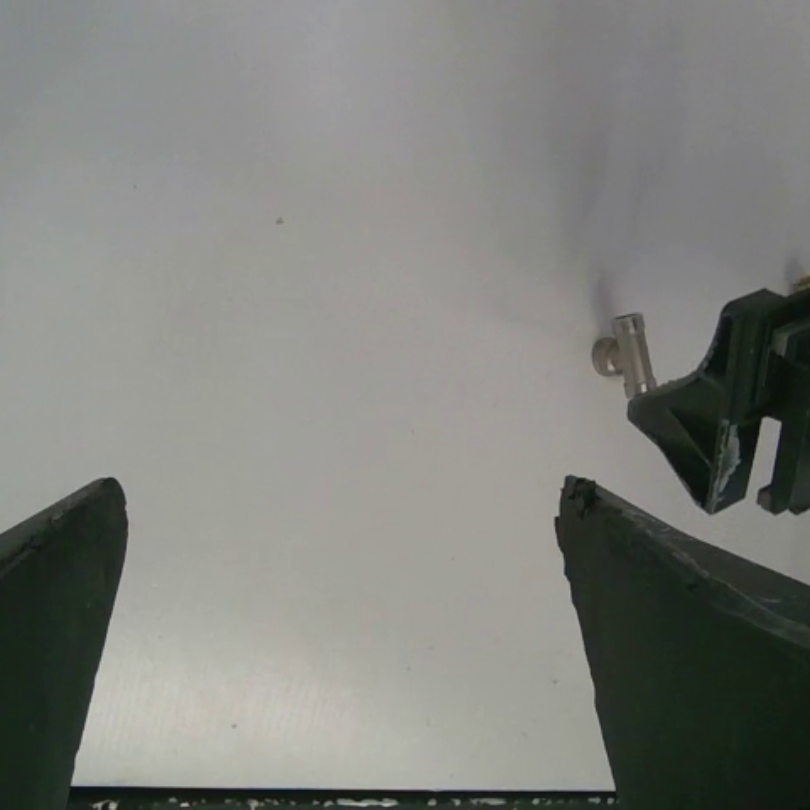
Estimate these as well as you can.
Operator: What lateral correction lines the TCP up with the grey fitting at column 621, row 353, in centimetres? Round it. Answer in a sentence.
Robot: For the fingers to line up with the grey fitting at column 621, row 353, the hand should shift 18 centimetres right.
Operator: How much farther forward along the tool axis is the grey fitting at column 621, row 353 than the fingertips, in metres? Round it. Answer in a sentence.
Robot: The forward offset of the grey fitting at column 621, row 353 from the gripper's fingertips along the gripper's pointing direction is 0.24 metres.
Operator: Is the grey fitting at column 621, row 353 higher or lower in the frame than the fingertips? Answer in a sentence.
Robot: The grey fitting at column 621, row 353 is higher in the frame.
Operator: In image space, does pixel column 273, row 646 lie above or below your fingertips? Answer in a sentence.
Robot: Pixel column 273, row 646 appears below the fingertips in the camera image.
